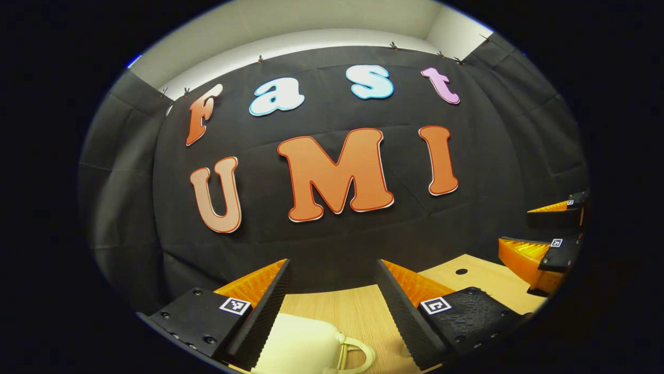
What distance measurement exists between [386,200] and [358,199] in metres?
0.096

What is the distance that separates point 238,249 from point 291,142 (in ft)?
1.778

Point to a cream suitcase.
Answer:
[299,349]

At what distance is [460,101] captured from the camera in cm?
56.2

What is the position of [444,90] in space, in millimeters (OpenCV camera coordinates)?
(553, -547, 569)

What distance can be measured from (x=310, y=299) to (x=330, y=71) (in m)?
1.092

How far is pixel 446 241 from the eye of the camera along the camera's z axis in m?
0.546

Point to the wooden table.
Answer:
[360, 312]

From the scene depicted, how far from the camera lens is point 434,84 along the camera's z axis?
57.5cm

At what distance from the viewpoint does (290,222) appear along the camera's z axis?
59.2 centimetres

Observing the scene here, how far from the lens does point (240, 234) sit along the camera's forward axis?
59.9 centimetres

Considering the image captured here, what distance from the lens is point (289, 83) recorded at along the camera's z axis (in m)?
0.613

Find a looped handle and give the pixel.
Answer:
(358,356)

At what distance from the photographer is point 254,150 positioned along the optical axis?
1.995 ft

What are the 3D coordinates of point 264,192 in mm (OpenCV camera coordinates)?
(-251, 21, 598)

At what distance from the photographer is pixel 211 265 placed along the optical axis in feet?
1.936

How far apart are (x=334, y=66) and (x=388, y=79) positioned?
0.255 m
